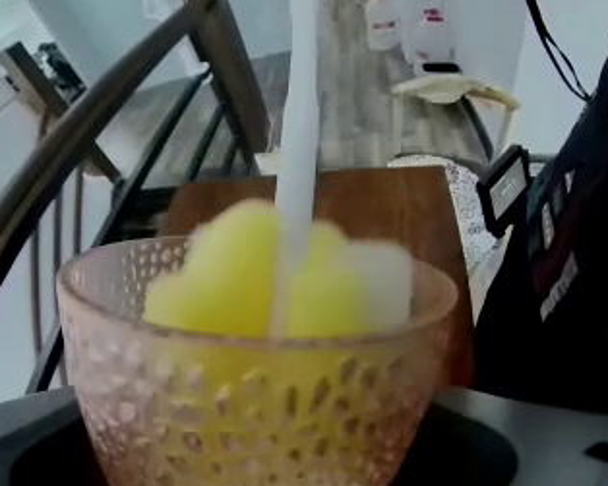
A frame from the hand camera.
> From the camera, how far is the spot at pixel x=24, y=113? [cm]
135
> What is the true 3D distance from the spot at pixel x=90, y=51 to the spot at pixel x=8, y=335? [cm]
348
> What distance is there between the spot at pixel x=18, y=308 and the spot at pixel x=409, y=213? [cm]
224
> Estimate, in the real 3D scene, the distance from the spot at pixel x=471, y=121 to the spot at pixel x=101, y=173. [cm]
281
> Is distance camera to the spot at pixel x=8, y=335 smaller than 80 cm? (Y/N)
N
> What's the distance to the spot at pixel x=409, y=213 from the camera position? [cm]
53
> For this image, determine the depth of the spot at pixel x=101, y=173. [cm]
198
